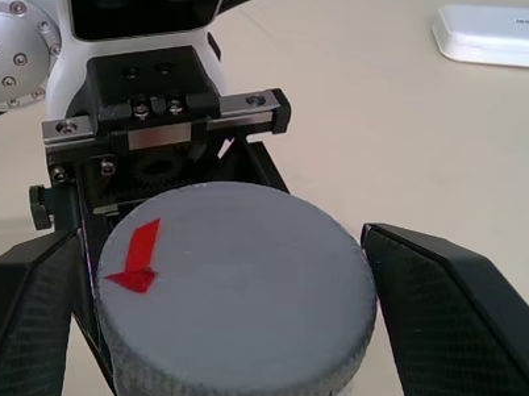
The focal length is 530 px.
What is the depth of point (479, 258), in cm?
7.6
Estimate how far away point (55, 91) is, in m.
0.178
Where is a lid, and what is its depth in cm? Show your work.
Position in the image: (233, 284)
Edges: (98, 303), (375, 303)
Size in pixels = 375 − 98 = 277 px
Physical size ≈ 4.6 cm
Depth = focal length × physical size / size in pixels = 530 × 4.6 / 277 = 8.8 cm
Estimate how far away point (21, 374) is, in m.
0.069
